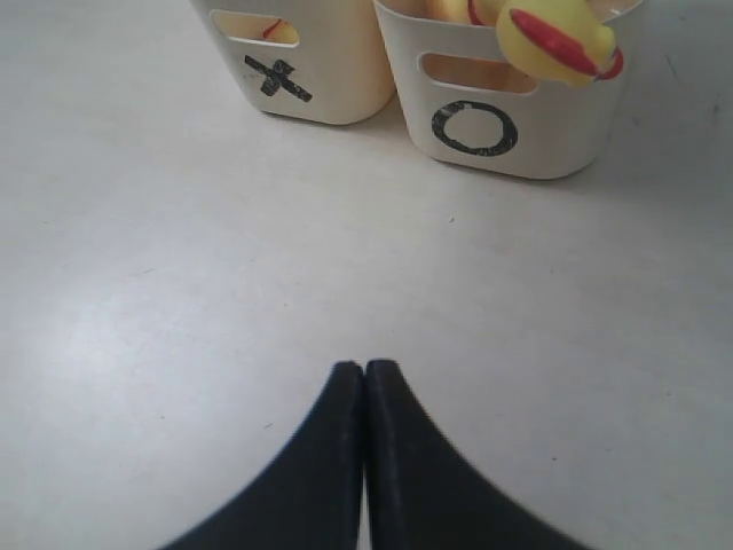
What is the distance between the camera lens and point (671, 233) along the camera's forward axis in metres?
0.391

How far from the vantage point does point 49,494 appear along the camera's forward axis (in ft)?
1.249

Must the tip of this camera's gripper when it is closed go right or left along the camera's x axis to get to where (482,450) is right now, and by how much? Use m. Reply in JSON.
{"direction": "right", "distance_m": 0.071}

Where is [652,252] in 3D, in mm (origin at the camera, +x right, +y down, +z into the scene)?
(195, -1, 386)

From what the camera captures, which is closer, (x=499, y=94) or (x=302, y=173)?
(x=499, y=94)

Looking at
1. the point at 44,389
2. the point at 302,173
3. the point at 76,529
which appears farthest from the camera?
the point at 302,173

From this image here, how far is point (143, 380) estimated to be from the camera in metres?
0.413

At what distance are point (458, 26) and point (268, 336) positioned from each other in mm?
243

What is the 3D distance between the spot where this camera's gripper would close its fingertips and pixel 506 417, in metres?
0.252

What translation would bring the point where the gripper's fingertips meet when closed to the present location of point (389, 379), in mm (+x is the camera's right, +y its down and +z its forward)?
(5, -8, -14)

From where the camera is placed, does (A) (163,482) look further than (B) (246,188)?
No

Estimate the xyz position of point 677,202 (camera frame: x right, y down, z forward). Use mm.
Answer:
(221, -36, 403)

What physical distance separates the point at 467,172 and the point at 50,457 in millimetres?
370

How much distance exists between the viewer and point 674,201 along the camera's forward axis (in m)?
0.404

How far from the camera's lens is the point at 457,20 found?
36.8cm

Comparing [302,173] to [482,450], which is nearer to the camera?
[482,450]

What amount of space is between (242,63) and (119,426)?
302 mm

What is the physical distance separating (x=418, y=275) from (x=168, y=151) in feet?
0.947

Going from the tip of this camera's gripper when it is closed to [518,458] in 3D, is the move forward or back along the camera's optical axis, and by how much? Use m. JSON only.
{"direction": "forward", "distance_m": 0.212}

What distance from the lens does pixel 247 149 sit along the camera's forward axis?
1.723 ft

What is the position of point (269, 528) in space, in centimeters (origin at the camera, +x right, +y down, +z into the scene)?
(-1.0, 3.0, 6.2)

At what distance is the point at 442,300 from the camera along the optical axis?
39.8cm

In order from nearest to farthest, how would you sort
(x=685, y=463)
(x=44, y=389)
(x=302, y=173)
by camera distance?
(x=685, y=463) → (x=44, y=389) → (x=302, y=173)

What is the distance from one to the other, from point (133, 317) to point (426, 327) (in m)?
0.232

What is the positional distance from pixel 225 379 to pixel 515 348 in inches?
7.92

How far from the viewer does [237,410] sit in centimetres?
38.5

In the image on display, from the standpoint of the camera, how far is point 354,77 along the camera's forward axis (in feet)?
1.505
